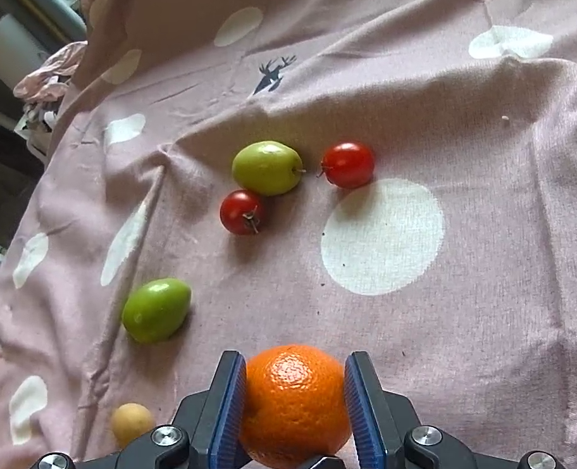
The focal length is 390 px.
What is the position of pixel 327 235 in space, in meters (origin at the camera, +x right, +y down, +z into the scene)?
(0.022, 0.000, 0.217)

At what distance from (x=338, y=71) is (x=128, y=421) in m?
0.26

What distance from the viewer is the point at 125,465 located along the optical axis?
0.212ft

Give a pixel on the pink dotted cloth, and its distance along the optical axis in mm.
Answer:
(487,335), 146 mm

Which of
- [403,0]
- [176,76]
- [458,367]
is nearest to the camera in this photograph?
[458,367]

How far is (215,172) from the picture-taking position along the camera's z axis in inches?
10.95

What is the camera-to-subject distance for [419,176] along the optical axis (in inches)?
8.16

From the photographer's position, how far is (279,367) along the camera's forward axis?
0.387 feet

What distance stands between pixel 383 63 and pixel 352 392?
0.23 metres

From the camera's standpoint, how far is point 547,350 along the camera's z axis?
0.12m

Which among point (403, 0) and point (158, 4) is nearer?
point (403, 0)

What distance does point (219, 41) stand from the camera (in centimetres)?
42.2

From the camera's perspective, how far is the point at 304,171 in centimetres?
23.6

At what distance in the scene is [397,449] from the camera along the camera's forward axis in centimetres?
7.3

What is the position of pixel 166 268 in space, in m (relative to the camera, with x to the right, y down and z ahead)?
(-0.082, 0.022, 0.251)

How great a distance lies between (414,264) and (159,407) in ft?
0.54

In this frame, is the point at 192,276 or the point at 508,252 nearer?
the point at 508,252

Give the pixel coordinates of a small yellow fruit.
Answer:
(131, 423)

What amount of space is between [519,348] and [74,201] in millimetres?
407
